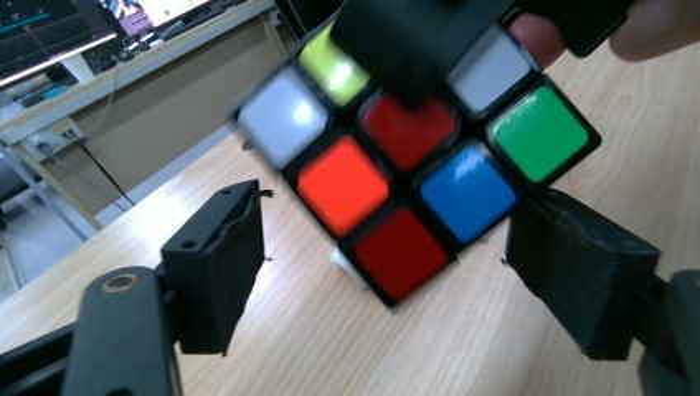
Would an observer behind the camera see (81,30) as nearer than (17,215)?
Yes

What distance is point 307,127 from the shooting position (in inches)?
3.05

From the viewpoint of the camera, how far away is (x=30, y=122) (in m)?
1.197

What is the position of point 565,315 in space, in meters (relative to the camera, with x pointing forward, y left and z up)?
(0.093, -0.056, -0.031)

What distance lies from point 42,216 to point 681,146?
3.469 metres

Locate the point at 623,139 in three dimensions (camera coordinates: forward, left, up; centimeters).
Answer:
(24.9, -19.2, 4.1)

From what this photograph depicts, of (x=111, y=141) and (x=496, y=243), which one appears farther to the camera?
(x=111, y=141)

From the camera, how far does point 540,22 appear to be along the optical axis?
96mm

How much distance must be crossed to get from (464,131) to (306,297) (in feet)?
0.620

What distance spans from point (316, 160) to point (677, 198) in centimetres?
22.6

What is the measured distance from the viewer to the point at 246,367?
0.212m

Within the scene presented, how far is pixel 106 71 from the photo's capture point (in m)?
1.336

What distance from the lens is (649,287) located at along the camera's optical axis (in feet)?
0.251

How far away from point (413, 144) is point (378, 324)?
153mm

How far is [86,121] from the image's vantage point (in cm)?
130.7

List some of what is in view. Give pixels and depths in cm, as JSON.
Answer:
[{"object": "cube", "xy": [405, 165], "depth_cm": 7.6}]

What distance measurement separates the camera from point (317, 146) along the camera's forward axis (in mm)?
78

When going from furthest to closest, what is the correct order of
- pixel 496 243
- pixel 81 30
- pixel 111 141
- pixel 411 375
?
pixel 81 30 > pixel 111 141 > pixel 496 243 > pixel 411 375
